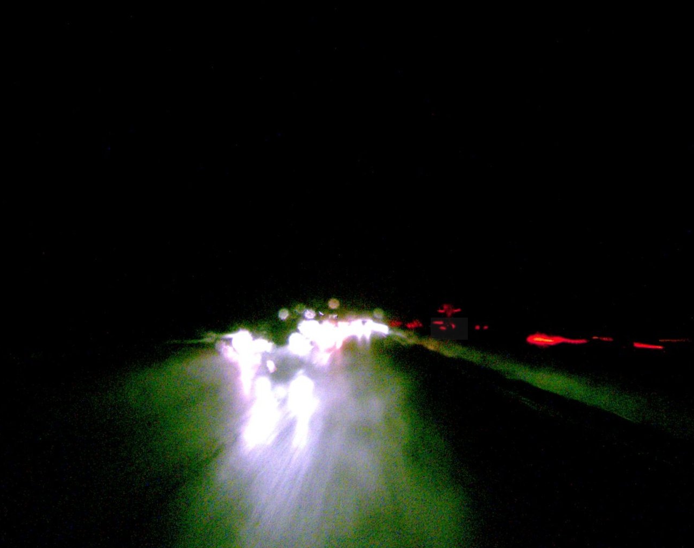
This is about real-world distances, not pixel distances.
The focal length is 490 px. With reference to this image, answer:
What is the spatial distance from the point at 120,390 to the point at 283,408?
6530 millimetres

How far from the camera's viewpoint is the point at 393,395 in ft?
35.5

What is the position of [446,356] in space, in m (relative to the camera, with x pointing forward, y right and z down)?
(18.28, 3.78, 3.13)

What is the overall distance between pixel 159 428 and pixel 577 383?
23.0ft

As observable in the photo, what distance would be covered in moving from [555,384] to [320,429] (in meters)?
3.98

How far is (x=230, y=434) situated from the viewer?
7.59 meters

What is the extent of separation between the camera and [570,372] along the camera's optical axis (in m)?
7.56

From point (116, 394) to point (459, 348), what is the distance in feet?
34.0

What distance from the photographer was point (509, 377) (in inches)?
400

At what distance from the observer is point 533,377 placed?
29.2 feet

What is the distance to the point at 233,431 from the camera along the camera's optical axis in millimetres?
7742

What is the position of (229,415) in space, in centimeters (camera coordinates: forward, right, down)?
(914, -224, 268)

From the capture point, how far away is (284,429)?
778 cm

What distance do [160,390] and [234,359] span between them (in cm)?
1092

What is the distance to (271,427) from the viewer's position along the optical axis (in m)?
7.94

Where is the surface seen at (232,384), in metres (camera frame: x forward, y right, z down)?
(14.17, -3.33, 3.23)

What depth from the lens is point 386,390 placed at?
1182cm
